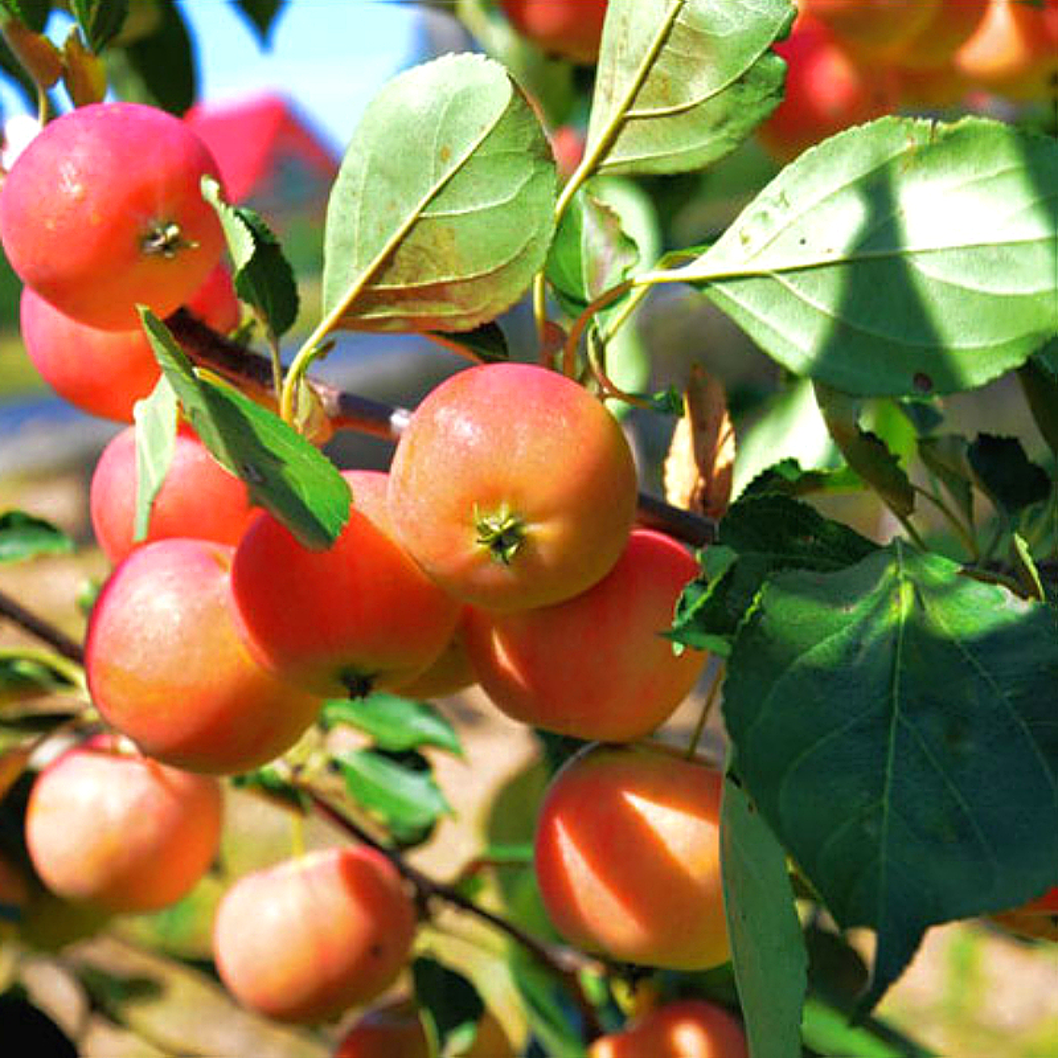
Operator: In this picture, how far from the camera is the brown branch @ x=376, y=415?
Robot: The camera sees the brown branch @ x=376, y=415 at a depth of 45.0 cm.
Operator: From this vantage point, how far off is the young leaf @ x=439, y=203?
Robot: The young leaf @ x=439, y=203 appears at a camera distance of 41.0 cm.
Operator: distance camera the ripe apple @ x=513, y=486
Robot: From where the picture was taken, the ripe apple @ x=513, y=486 is about 39.7 cm away.
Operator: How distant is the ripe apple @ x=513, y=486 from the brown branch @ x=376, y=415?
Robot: distance from the brown branch @ x=376, y=415 to the ripe apple @ x=513, y=486 is roughly 6.0 cm
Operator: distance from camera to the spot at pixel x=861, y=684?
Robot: The range from the camera to the spot at pixel x=861, y=684 is 36.8 cm.
